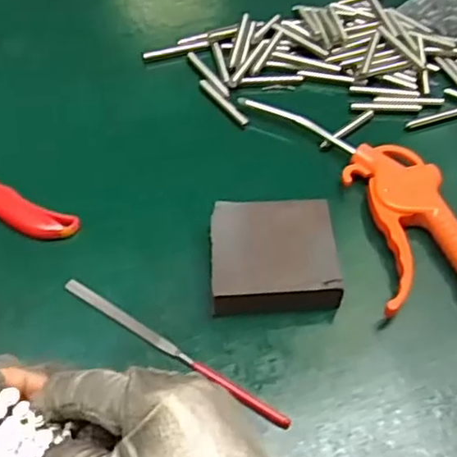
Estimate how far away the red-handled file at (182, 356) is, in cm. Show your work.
Endpoints: (66, 283), (290, 426)
Real size ~ 15.7 cm
Size in the image = sqrt((290 - 66)**2 + (426 - 283)**2) = 266 px
Focal length ~ 650 px
Depth = focal length * real size / size in the image = 650 * 15.7 / 266 = 38.4 cm
